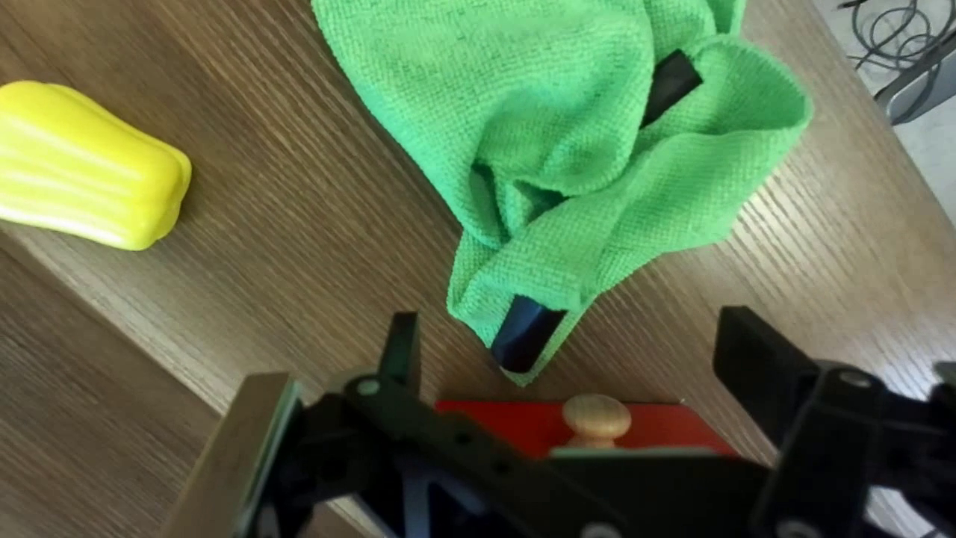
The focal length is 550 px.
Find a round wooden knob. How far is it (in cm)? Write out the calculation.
Pixel: (595, 413)
Endpoints: (565, 421), (630, 421)
Size in pixels = 630 - 565 = 65 px
True size ≈ 2.3 cm
Depth = focal length × true size / size in pixels = 550 × 2.3 / 65 = 19.5 cm
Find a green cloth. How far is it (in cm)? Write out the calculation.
Pixel: (503, 83)
Endpoints: (434, 185), (746, 42)
Size in pixels = √((746 - 434)² + (185 - 42)²) = 343 px
True size ≈ 11.5 cm
Depth = focal length × true size / size in pixels = 550 × 11.5 / 343 = 18.4 cm
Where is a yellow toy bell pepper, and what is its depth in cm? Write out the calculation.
Pixel: (94, 180)
Endpoints: (70, 233), (101, 107)
Size in pixels = √((101 - 70)² + (233 - 107)²) = 130 px
True size ≈ 4.5 cm
Depth = focal length × true size / size in pixels = 550 × 4.5 / 130 = 19.0 cm
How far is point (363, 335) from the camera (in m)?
0.240
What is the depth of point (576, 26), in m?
0.183
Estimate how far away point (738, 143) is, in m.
0.180
